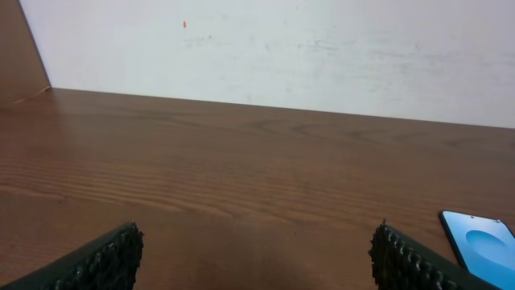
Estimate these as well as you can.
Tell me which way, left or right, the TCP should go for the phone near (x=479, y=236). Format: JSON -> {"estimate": "right"}
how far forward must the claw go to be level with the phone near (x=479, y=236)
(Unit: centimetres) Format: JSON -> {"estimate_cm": 15.9}
